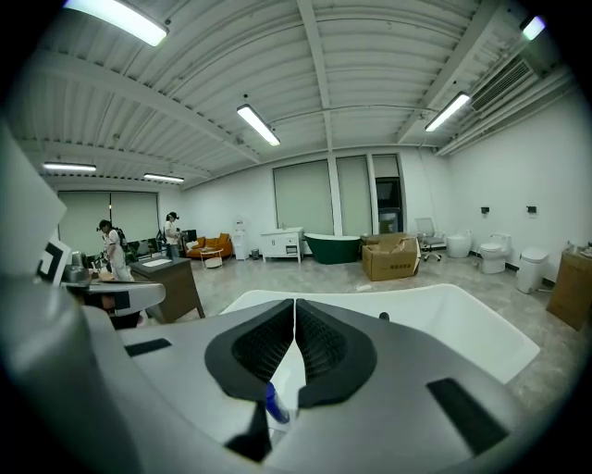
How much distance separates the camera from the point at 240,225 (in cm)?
405.5

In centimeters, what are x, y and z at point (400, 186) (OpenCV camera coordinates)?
(271.1, -127.0, 306.2)

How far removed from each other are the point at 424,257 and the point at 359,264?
149.8 cm

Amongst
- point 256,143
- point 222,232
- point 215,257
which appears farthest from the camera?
point 222,232

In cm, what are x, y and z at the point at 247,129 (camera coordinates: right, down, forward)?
(-97.7, -210.3, 231.1)

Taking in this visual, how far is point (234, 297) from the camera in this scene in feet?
6.341

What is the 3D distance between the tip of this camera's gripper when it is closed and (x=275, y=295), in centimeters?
87.3

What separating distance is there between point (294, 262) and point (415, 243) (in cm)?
255.7

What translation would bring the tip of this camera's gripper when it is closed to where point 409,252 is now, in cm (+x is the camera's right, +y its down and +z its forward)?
(173.0, 20.8, 170.3)

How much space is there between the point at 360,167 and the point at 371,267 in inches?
105.05

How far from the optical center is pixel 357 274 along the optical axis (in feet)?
7.751

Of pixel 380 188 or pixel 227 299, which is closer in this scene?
pixel 227 299

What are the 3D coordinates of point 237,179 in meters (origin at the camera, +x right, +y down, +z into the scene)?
(-1.925, -1.816, 4.169)

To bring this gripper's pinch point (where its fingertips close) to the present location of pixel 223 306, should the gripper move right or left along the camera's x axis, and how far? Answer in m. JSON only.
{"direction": "left", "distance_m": 1.001}

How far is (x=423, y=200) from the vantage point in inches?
109.63

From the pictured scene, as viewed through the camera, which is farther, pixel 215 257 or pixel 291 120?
pixel 215 257

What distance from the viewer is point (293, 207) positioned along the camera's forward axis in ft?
12.756

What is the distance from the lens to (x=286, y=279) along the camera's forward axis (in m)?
2.516

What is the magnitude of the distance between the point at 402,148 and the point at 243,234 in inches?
198.26

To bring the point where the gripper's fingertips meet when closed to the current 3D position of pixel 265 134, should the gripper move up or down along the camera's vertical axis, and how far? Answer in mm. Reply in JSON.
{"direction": "up", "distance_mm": 1814}

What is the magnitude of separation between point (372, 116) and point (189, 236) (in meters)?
6.555

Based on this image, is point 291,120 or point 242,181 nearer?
point 291,120

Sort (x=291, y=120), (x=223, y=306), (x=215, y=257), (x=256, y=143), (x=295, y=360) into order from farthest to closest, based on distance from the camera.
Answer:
(x=215, y=257), (x=256, y=143), (x=291, y=120), (x=223, y=306), (x=295, y=360)

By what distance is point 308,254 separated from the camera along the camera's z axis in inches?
148.92

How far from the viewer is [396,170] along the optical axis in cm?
304.5

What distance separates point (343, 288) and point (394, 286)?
0.769 m

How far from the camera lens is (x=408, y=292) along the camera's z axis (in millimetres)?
705
